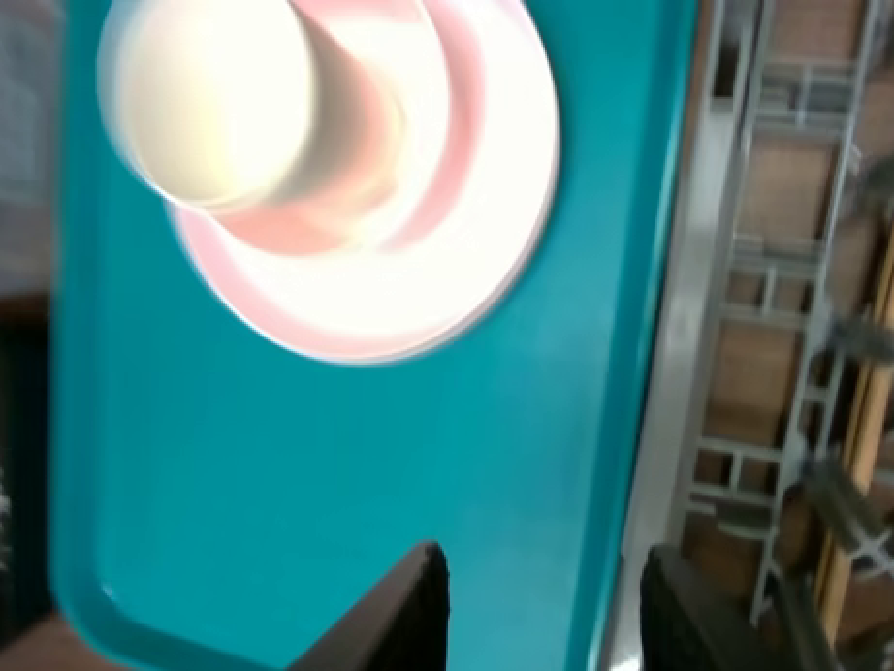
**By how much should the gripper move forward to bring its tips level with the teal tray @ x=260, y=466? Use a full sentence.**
Measured along the approach axis, the fingertips are short of the teal tray @ x=260, y=466 by 19.2cm.

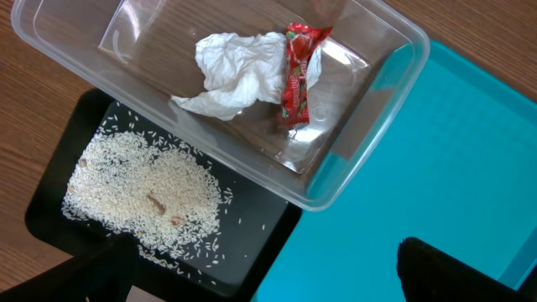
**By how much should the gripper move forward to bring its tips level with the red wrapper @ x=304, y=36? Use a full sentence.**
Measured along the approach axis, the fingertips are short of the red wrapper @ x=304, y=36 by 25.4cm.

